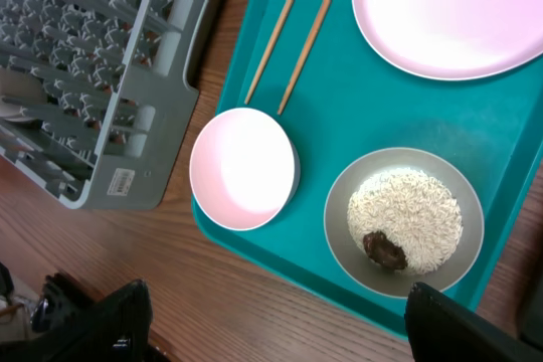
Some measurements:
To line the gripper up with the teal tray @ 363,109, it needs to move 8 cm to the right.
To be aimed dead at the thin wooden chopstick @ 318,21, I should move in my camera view up.
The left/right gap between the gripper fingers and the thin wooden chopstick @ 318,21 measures 4 cm to the right.
